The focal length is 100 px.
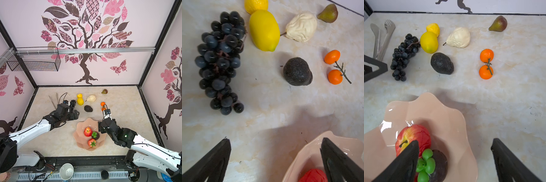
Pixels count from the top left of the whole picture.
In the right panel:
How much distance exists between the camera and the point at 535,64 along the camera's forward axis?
0.324 metres

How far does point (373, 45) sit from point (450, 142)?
1.755 ft

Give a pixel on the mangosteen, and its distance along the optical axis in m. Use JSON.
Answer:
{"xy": [438, 162], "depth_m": 0.200}

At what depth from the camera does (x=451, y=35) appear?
0.358 meters

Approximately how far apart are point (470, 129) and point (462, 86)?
12.4cm

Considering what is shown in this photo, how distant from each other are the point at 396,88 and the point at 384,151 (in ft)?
0.583

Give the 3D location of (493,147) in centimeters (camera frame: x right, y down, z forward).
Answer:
(3.5, 4.8, 9.6)

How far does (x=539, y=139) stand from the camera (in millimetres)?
244

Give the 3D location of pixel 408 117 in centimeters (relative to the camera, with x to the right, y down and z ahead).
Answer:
(-12.3, 6.5, 27.5)

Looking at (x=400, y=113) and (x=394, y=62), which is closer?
(x=400, y=113)

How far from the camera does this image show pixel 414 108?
269mm

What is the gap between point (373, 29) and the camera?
465 millimetres

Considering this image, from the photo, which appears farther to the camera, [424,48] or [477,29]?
[477,29]

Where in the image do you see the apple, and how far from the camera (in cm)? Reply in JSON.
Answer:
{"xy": [414, 135], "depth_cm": 21.1}

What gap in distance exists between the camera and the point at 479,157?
0.244 meters

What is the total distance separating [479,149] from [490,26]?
41.8cm

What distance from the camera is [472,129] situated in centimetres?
27.0

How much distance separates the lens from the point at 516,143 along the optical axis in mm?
247

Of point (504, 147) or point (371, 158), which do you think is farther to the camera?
point (371, 158)
